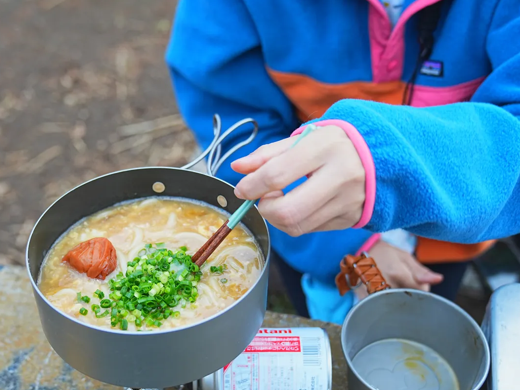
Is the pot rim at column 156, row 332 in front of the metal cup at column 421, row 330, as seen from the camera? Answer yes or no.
Yes.
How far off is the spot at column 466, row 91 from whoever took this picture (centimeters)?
Approx. 77.5 cm.
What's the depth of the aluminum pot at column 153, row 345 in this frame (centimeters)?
Approx. 54.2 cm.
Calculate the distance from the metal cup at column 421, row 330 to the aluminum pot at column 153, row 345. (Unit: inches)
Approx. 11.2 in.
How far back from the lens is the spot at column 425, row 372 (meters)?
Approx. 0.728 m.
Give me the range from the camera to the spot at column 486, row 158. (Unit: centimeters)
Approx. 62.8 cm.
